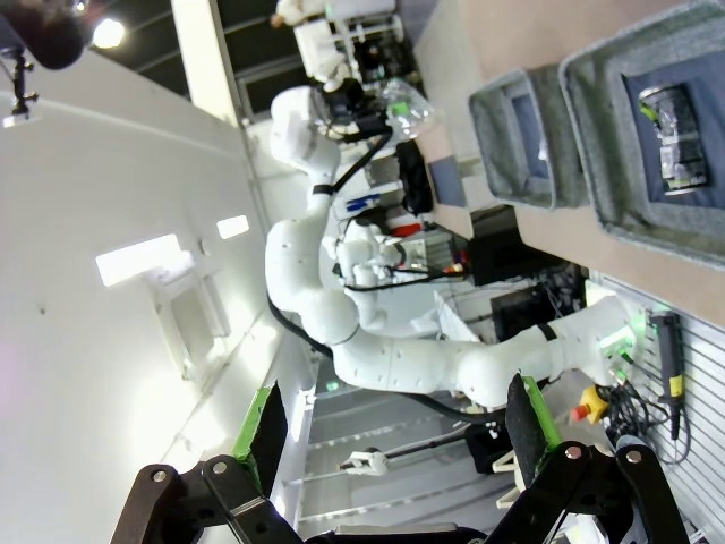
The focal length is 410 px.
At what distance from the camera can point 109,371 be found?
5.940 feet

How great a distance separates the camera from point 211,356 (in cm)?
305.5

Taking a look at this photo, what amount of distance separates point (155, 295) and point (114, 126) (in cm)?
121.7

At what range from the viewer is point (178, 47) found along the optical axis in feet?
16.599

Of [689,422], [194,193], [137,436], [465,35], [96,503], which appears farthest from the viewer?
[194,193]

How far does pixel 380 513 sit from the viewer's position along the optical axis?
11.463 feet

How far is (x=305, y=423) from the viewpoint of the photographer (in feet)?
15.366

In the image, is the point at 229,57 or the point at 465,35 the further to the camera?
the point at 229,57

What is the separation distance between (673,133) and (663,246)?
0.117 metres

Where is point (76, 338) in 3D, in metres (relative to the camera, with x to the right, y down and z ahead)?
(-1.333, 0.265, 1.628)

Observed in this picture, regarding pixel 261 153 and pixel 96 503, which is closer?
pixel 96 503

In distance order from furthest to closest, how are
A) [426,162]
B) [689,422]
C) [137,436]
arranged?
[426,162] > [137,436] > [689,422]

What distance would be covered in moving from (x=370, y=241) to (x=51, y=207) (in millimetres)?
1588

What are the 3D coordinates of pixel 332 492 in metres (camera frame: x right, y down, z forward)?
(-0.277, 2.096, 3.787)

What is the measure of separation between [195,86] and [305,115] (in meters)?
5.717

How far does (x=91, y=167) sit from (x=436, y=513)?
3871 millimetres

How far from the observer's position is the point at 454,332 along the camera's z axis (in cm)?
253.3

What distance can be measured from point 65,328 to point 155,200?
1504 mm

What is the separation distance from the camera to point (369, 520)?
11.325 feet

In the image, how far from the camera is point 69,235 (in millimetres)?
1748

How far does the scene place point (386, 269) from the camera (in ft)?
6.490

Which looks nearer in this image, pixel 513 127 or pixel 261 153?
pixel 513 127

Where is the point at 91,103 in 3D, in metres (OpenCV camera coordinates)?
(-1.727, -1.143, 2.103)
